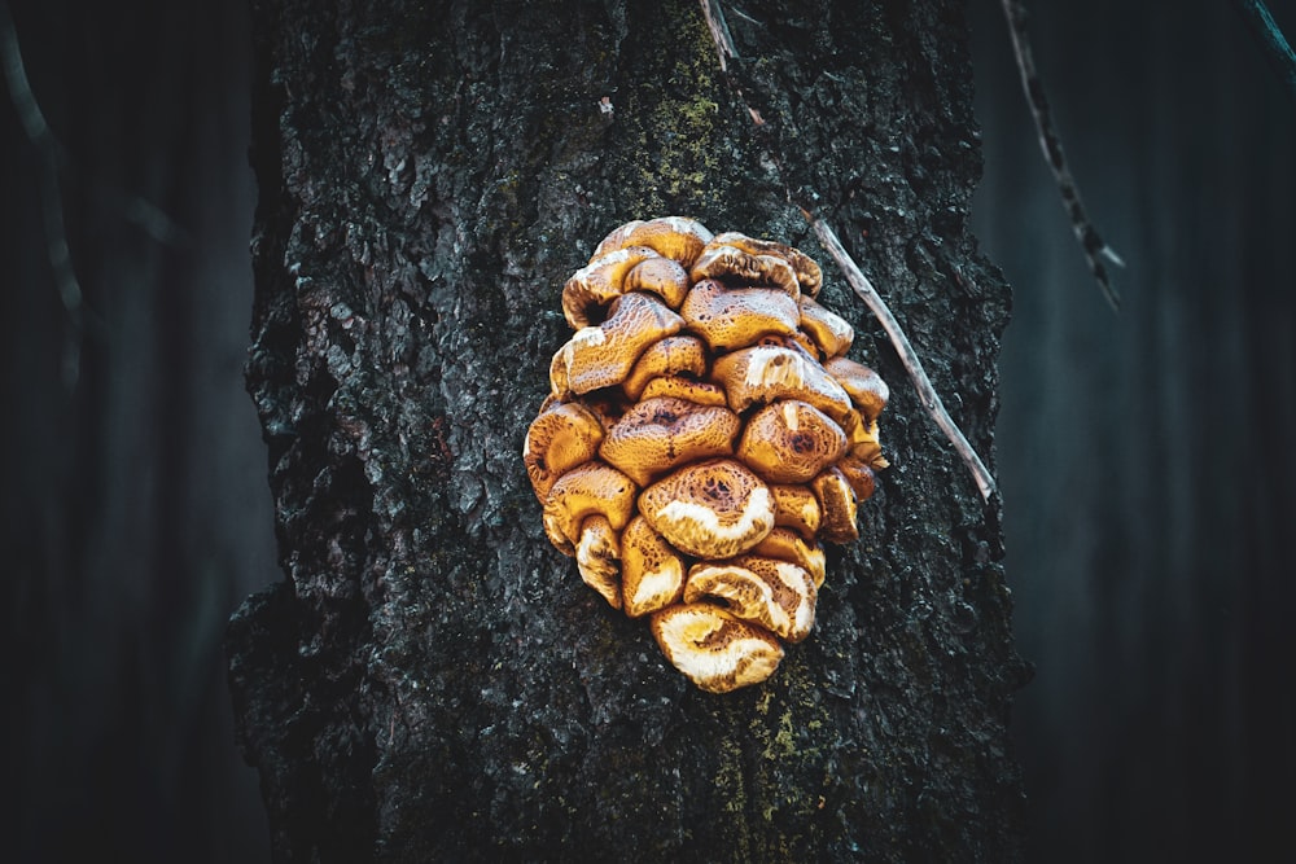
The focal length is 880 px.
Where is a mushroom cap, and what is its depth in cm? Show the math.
Pixel: (778, 380)
Edge pixels: (712, 365), (849, 397)
Size in pixels = sqrt((849 - 712)**2 + (397 - 365)**2) = 141 px
Real size ~ 5.9 cm
Depth = focal length * real size / size in pixels = 880 * 5.9 / 141 = 36.8 cm
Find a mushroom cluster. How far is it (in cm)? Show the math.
Pixel: (705, 442)
Edge pixels: (686, 220), (725, 691)
Size in pixels = sqrt((725 - 686)**2 + (691 - 220)**2) = 473 px
Real size ~ 20.3 cm
Depth = focal length * real size / size in pixels = 880 * 20.3 / 473 = 37.8 cm
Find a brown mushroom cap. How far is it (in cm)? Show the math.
Pixel: (668, 437)
Edge pixels: (599, 451), (741, 421)
Size in pixels = sqrt((741 - 599)**2 + (451 - 421)**2) = 145 px
Real size ~ 6.1 cm
Depth = focal length * real size / size in pixels = 880 * 6.1 / 145 = 37.0 cm
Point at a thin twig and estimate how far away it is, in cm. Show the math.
Pixel: (905, 354)
Edge pixels: (809, 214), (993, 494)
Size in pixels = sqrt((993 - 809)**2 + (494 - 214)**2) = 335 px
Real size ~ 13.5 cm
Depth = focal length * real size / size in pixels = 880 * 13.5 / 335 = 35.5 cm
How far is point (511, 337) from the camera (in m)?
0.454
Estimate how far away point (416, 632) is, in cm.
43.4
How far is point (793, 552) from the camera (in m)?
0.371
